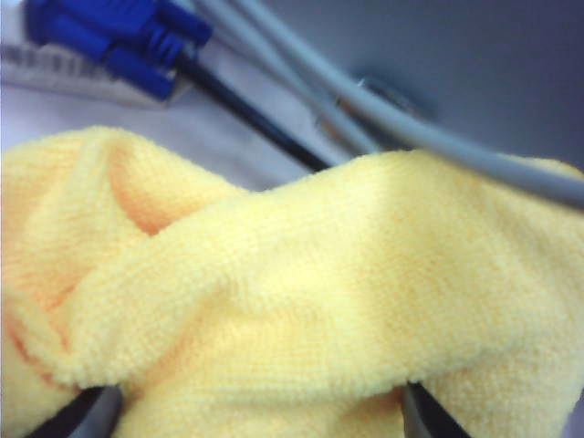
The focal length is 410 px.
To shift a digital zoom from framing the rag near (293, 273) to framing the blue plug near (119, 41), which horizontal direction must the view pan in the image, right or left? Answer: left
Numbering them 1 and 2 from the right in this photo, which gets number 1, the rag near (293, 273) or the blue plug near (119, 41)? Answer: the rag
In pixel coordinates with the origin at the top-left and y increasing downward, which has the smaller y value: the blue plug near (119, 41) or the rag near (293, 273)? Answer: the blue plug
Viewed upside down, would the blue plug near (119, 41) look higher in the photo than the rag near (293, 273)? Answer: no
